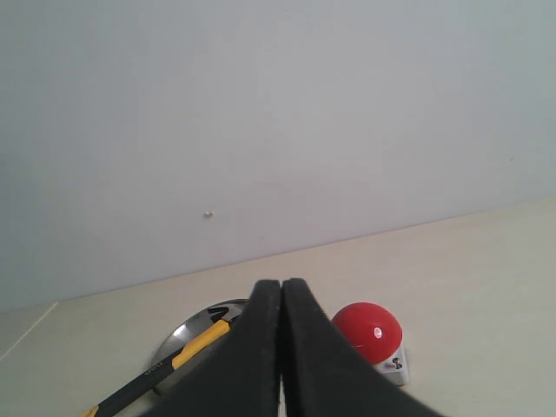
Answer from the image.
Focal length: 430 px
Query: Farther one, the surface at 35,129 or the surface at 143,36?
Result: surface at 35,129
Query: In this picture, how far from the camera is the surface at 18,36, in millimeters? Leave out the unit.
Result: 719
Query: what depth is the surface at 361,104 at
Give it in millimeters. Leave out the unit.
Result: 682
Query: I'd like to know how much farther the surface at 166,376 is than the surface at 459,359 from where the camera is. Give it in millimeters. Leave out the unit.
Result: 138
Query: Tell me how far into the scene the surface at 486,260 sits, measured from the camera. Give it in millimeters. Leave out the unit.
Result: 620
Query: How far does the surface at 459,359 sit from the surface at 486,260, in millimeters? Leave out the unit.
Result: 187
